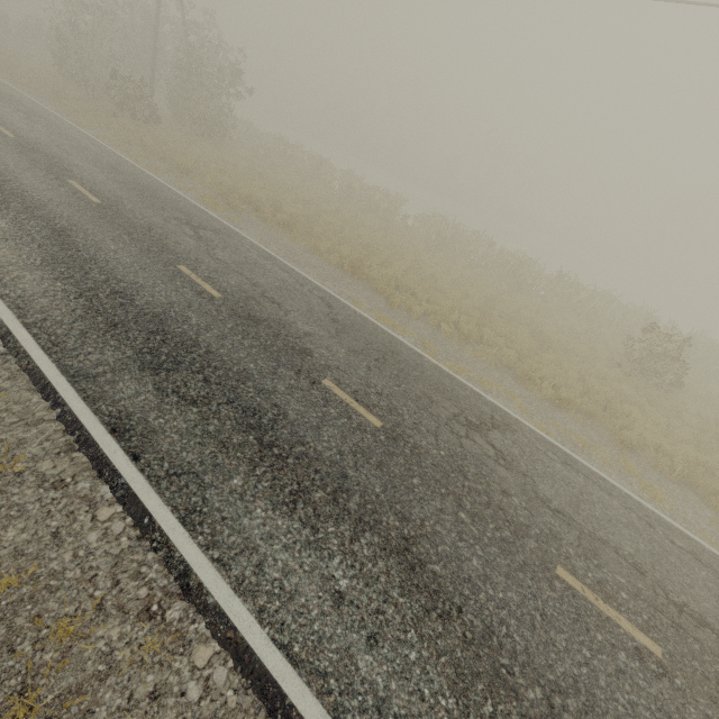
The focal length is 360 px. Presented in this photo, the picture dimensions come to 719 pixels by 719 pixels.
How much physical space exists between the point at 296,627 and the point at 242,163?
24161mm

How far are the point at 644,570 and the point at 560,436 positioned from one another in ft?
11.4

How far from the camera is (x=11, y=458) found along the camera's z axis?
4.45m

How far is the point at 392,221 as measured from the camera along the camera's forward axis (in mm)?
23047

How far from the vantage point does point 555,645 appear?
4.52 metres

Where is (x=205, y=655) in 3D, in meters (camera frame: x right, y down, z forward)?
(-1.52, 2.92, 3.54)

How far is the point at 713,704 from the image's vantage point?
456cm

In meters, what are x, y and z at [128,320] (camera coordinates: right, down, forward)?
(-4.42, -0.74, 6.88)

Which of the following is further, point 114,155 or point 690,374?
point 690,374

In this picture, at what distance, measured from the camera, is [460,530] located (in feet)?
17.8

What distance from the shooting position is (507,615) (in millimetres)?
4633

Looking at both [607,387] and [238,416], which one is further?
[607,387]

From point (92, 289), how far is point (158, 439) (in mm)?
4233

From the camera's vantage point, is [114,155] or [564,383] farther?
[114,155]

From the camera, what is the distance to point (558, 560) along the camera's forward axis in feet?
18.4

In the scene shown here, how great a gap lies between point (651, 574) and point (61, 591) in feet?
27.3

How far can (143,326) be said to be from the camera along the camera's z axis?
6.88 metres

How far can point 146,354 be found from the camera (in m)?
6.33

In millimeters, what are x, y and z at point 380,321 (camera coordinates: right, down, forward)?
(627, -1136, 10852)

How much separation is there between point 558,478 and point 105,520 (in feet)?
25.4

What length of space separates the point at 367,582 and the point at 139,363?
16.3 ft

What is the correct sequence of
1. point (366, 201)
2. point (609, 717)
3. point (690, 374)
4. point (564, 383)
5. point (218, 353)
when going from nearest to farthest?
point (609, 717) < point (218, 353) < point (564, 383) < point (690, 374) < point (366, 201)

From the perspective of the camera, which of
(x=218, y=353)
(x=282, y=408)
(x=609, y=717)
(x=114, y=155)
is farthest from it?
(x=114, y=155)
